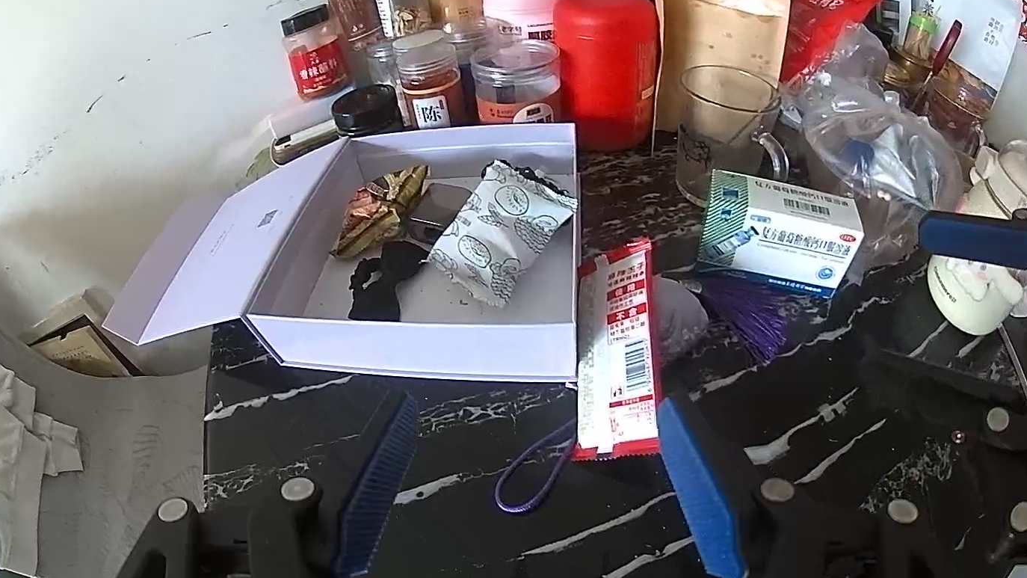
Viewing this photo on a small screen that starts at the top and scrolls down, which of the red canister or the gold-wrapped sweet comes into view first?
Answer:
the red canister
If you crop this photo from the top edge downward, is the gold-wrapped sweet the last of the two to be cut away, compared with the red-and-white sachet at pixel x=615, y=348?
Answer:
no
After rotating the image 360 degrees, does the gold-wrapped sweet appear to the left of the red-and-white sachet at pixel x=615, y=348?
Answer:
yes
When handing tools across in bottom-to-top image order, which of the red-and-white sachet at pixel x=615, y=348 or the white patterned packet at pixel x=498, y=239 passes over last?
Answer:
the white patterned packet
